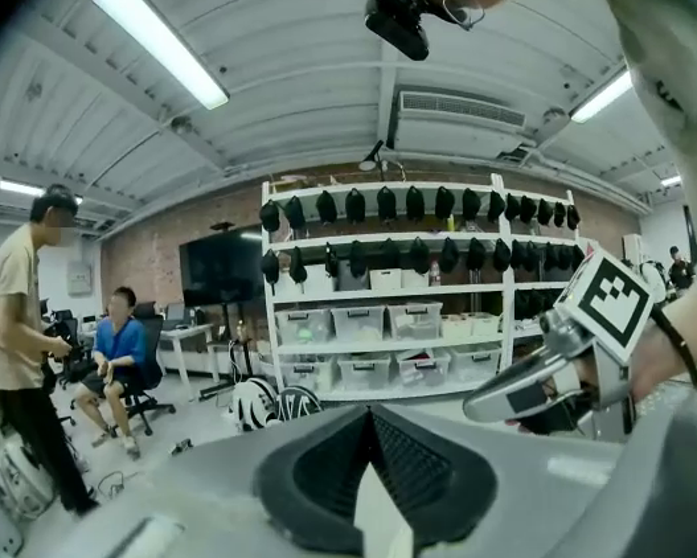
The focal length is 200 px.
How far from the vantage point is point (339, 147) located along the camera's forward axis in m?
2.25

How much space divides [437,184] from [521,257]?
87.4 cm

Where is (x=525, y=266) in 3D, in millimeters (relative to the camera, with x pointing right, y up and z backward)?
(1448, 144, -1310)

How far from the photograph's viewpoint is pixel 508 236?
1.32m

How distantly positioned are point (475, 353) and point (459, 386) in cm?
31.4

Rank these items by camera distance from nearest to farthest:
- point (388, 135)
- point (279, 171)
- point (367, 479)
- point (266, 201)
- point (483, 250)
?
point (367, 479)
point (483, 250)
point (266, 201)
point (388, 135)
point (279, 171)

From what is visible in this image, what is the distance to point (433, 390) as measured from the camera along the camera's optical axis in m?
1.39

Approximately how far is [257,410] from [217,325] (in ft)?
4.62

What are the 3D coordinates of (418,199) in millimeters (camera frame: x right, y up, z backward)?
(497, 588, -1367)

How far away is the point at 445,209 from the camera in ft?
4.54

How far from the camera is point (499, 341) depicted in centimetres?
138.3

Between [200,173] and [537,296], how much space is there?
400.2 cm

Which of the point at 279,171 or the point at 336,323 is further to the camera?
the point at 279,171

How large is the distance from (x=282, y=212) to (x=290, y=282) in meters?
0.64

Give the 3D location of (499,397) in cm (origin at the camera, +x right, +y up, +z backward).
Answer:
(13.4, -10.3, -13.1)

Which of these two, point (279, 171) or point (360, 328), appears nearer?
point (360, 328)

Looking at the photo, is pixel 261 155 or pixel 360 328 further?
pixel 261 155

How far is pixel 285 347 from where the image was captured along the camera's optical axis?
1546 mm

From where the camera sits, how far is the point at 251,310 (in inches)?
85.60

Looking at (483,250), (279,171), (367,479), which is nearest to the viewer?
(367,479)

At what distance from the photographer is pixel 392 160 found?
2024mm

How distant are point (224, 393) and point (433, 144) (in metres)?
3.39

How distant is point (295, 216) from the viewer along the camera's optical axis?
1464 mm
